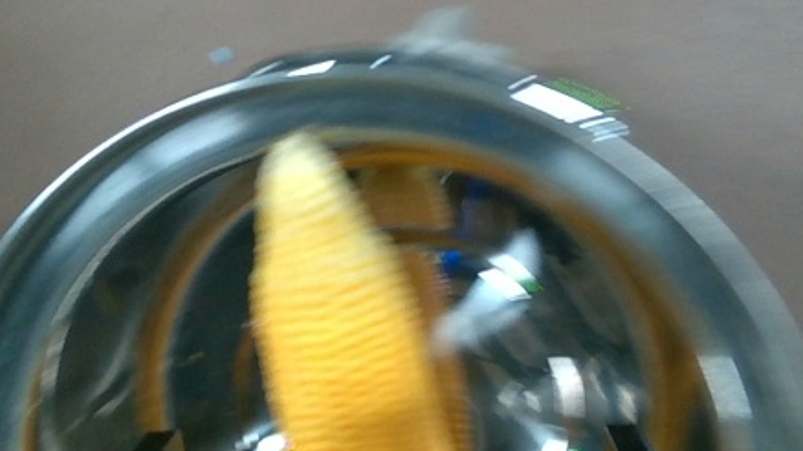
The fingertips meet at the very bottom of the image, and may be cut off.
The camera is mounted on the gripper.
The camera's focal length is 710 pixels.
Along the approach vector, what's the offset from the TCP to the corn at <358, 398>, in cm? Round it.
2 cm.
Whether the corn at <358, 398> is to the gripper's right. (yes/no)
No.
